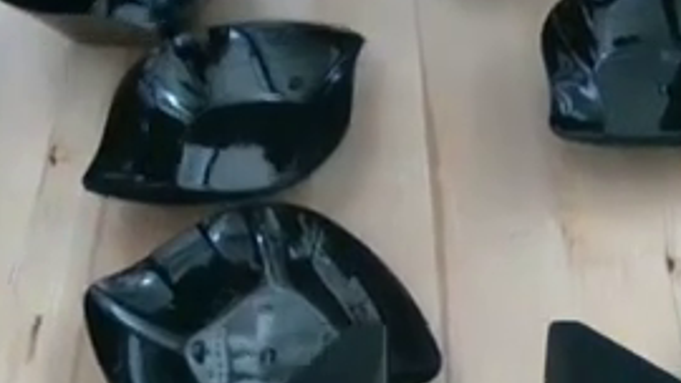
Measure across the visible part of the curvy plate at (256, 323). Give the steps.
Physical size ≈ 9.1 cm
Edges: (103, 366), (395, 278)
Size in the image = √((395 − 103)² + (366 − 278)²) = 305 px
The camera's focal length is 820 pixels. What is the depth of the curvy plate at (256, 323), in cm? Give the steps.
Distance from the camera = focal length × physical size ÷ size in the image = 820 × 9.1 ÷ 305 = 24.5 cm
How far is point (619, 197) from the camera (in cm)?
28.8
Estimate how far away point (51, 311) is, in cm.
28.1
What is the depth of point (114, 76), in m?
0.340
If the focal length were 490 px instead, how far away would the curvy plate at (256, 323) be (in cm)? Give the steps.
Distance from the camera = focal length × physical size ÷ size in the image = 490 × 9.1 ÷ 305 = 14.6 cm
